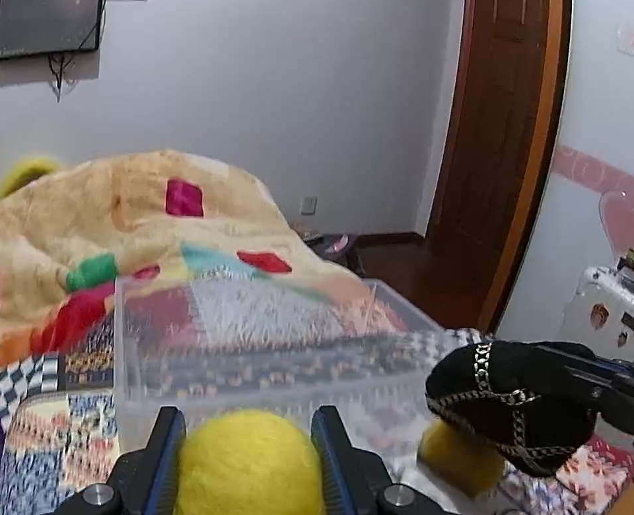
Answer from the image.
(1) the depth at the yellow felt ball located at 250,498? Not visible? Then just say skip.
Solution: roughly 3.2 inches
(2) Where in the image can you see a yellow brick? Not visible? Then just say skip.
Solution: skip
